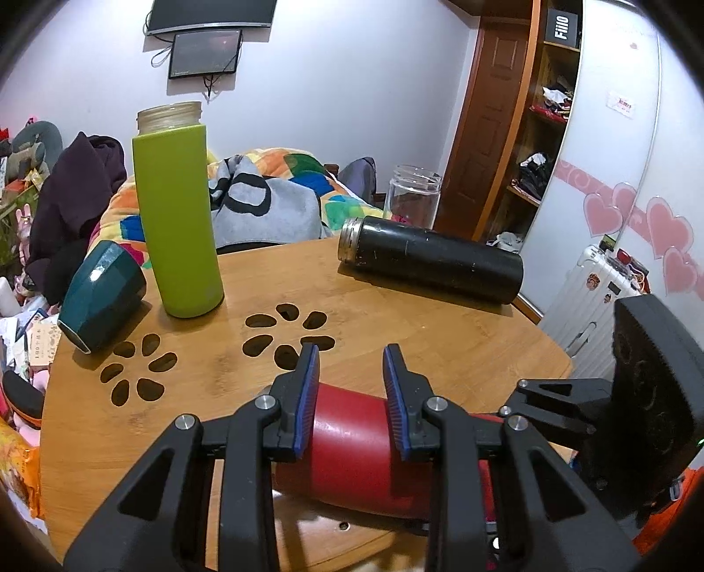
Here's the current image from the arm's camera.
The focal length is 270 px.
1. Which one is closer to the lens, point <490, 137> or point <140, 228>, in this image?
Point <140, 228>
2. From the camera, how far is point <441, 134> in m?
Around 2.17 metres
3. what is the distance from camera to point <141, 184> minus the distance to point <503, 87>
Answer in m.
Around -1.39 metres
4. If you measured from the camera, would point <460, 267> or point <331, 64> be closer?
Point <460, 267>
